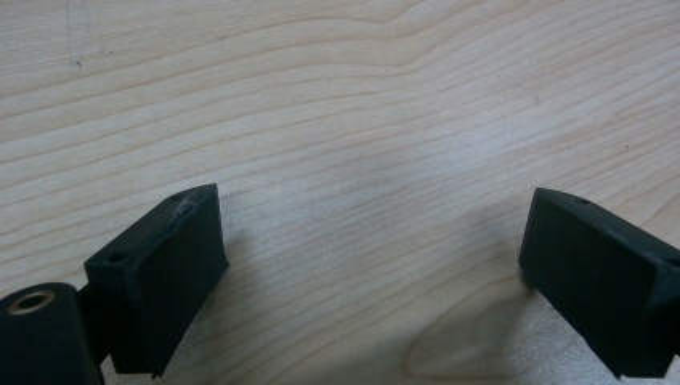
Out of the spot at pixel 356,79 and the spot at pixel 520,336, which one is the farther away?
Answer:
The spot at pixel 356,79 is the farther one.
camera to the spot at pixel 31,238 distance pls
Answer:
I'd estimate 102 millimetres.
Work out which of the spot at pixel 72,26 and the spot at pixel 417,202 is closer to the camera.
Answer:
Looks like the spot at pixel 417,202.
